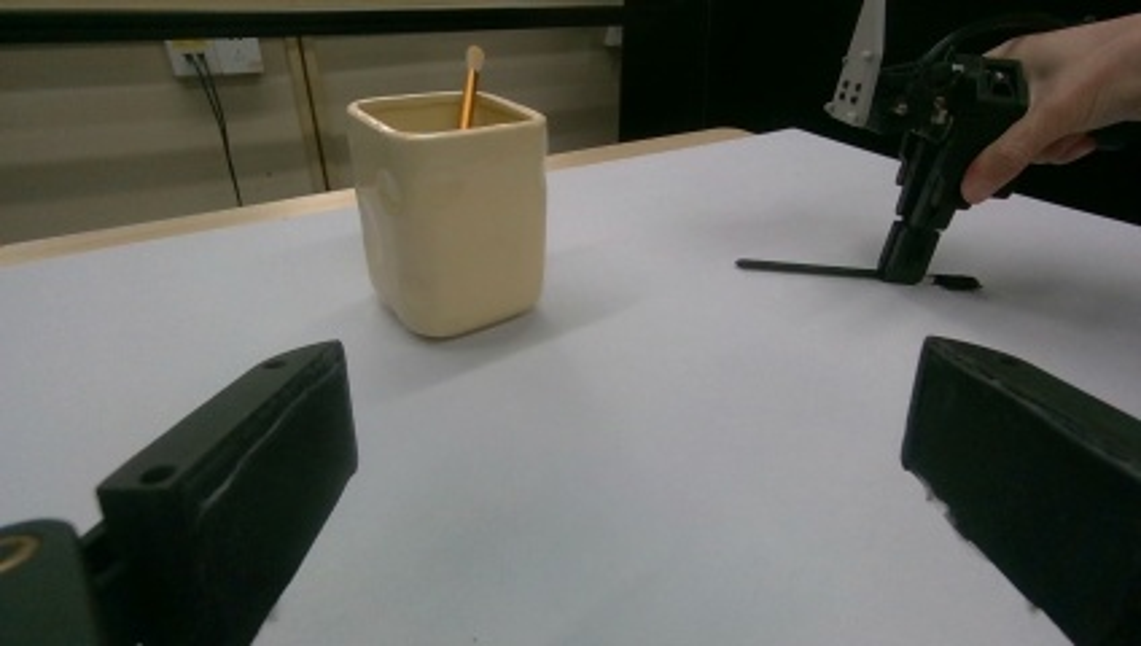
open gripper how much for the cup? About 0.094 meters.
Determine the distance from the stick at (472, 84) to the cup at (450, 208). About 0.095 meters.
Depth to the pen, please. About 0.398 meters.
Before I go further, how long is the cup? About 0.137 meters.
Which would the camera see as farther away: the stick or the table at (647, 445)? The stick.
